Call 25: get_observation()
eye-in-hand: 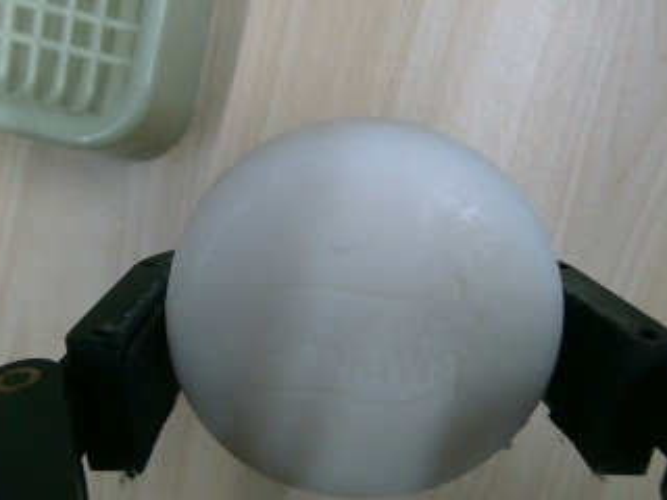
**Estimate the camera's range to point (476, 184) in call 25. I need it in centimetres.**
Roughly 6.9cm.

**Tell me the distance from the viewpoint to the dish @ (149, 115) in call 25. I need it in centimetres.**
It's roughly 11.4cm from the lens.

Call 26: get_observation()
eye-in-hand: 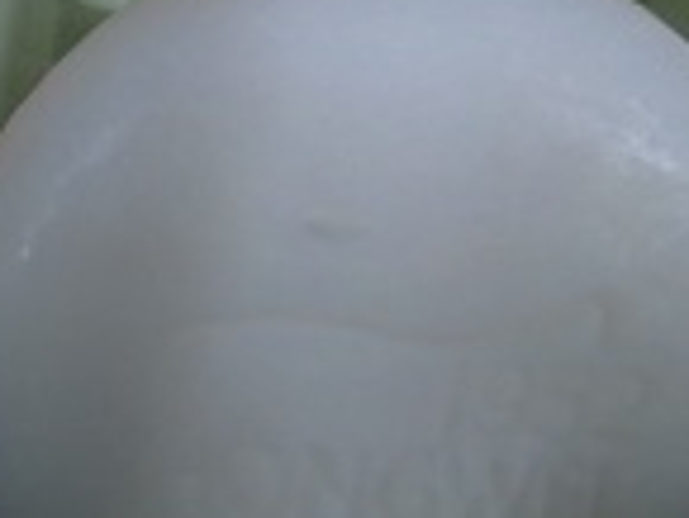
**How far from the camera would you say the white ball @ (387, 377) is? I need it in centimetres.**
Around 6.8cm.

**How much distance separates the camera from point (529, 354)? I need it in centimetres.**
Looks like 6.8cm.

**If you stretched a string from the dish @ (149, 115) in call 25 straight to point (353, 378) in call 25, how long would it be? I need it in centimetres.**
Roughly 8.6cm in a straight line.

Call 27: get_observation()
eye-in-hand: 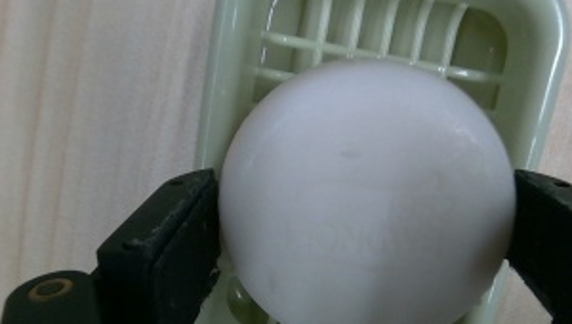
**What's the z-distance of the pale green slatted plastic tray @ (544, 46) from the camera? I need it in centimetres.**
Its depth is about 9.6cm.

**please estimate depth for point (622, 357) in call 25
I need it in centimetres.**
Roughly 7.0cm from the viewpoint.

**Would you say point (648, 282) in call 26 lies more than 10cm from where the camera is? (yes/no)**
No.

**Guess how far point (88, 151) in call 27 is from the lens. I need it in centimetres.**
It's roughly 14.0cm from the lens.

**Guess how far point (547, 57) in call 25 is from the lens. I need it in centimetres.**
I'd say 14.6cm.

